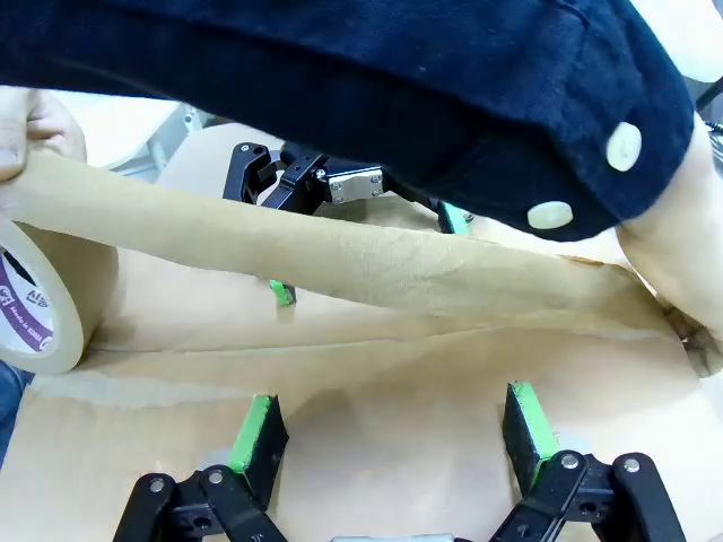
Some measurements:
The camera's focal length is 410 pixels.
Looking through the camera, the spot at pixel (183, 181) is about 21.1 inches away.
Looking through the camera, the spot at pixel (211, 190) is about 19.9 inches away.
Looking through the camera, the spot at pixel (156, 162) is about 36.8 inches away.
